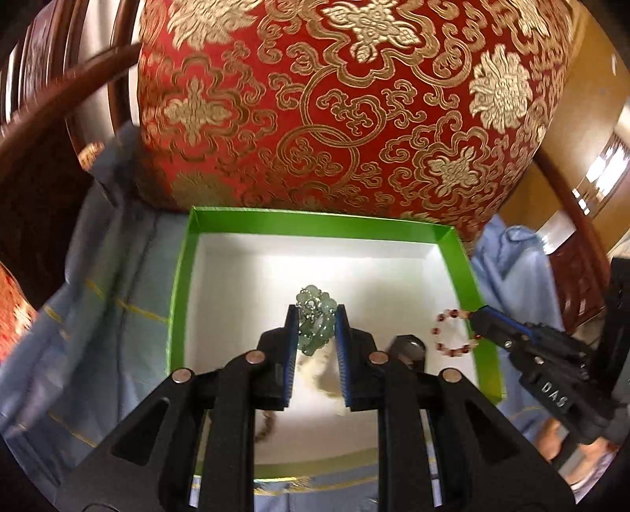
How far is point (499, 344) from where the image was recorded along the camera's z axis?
0.125 m

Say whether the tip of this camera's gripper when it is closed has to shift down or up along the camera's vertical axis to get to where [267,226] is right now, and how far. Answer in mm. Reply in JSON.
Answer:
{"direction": "up", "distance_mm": 57}

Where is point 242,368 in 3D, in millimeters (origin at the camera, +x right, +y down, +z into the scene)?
(-24, 40, 72)

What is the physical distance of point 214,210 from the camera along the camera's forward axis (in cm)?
18.7

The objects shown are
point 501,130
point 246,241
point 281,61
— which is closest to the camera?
point 281,61

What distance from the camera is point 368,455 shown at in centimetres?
16.1

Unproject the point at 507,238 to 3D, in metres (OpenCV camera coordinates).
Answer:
(0.341, -0.021, 0.326)

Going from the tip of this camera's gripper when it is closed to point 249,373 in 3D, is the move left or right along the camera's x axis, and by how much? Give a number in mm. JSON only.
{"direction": "left", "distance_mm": 21}

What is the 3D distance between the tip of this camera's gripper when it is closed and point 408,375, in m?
0.071

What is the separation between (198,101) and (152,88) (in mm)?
52

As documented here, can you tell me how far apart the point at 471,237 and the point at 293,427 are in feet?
0.959

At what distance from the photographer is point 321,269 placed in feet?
0.855

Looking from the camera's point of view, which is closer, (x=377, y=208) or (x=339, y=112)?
(x=339, y=112)

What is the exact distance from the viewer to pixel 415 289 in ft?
0.887

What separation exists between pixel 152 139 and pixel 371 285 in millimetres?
270

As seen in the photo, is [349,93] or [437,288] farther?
[437,288]

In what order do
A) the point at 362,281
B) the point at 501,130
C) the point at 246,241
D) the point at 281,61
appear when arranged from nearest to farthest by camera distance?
the point at 281,61 < the point at 501,130 < the point at 246,241 < the point at 362,281

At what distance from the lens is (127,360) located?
0.153m

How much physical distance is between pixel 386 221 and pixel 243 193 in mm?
139

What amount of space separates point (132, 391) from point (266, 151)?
242 millimetres

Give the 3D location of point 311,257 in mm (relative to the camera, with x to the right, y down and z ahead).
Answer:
(-3, 7, 264)

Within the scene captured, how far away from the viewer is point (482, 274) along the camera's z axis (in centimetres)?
30.8

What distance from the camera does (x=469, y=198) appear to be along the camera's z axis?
0.205m

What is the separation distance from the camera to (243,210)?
7.59 inches

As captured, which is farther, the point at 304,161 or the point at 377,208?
the point at 377,208

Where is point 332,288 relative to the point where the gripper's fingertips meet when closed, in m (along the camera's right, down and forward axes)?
(0.020, 0.005, 0.121)

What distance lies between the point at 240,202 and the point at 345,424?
0.231 m
